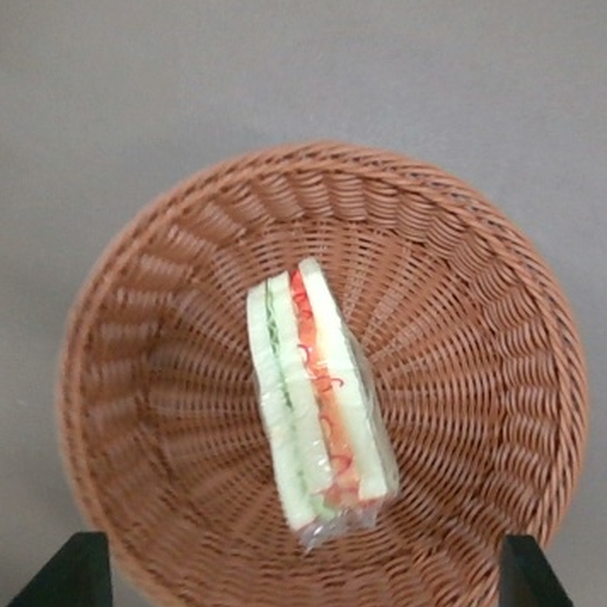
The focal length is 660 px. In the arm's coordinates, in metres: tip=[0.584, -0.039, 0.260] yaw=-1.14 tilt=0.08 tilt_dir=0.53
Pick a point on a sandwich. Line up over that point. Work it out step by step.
Sandwich: at (314, 403)
Going straight down, the gripper lands at: (334, 420)
Offset right in the image ≈ -0.010 m
Offset up in the image ≈ 0.008 m
Image right, in the arm's axes = (cos(yaw), sin(yaw)) = (cos(-1.14), sin(-1.14)) = (0.418, -0.909)
Image up, in the arm's axes = (-sin(yaw), cos(yaw)) = (0.909, 0.418)
Move = offset right × image right + offset up × image up = -0.010 × (0.418, -0.909) + 0.008 × (0.909, 0.418) = (0.003, 0.012) m
New position = tip + move = (0.584, -0.039) + (0.003, 0.012) = (0.587, -0.027) m
Distance to move = √(0.003² + 0.012²) = 0.012 m
Lined up before moving (within 0.02 m)? 0.012 < 0.02, so yes
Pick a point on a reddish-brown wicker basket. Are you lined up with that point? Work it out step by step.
Reddish-brown wicker basket: at (491, 358)
Going straight down, the gripper lands at: (334, 420)
Offset right in the image ≈ 0.091 m
Offset up in the image ≈ 0.016 m
Image right, in the arm's axes = (cos(yaw), sin(yaw)) = (cos(-1.14), sin(-1.14)) = (0.418, -0.909)
Image up, in the arm's axes = (-sin(yaw), cos(yaw)) = (0.909, 0.418)
Move = offset right × image right + offset up × image up = 0.091 × (0.418, -0.909) + 0.016 × (0.909, 0.418) = (0.053, -0.076) m
New position = tip + move = (0.584, -0.039) + (0.053, -0.076) = (0.637, -0.115) m
Distance to move = √(0.053² + (-0.076)²) = 0.093 m
Lined up (within 0.02 m)? 0.093 ≥ 0.02, so no
